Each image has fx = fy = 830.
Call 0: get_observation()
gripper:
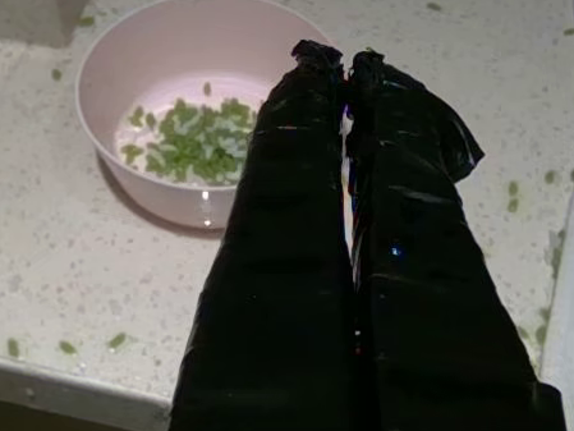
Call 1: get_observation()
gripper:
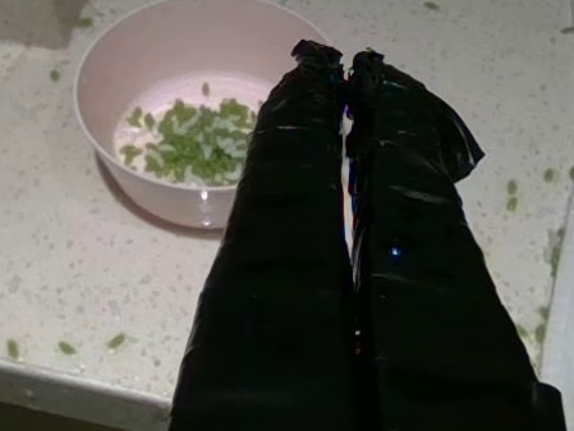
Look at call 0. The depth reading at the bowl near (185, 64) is 41.0cm.
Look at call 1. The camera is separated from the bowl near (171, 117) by 40.3cm.
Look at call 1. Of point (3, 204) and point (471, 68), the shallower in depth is point (3, 204).
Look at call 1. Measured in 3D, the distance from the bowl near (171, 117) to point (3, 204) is 8.8cm.
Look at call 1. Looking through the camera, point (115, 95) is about 39.3cm away.
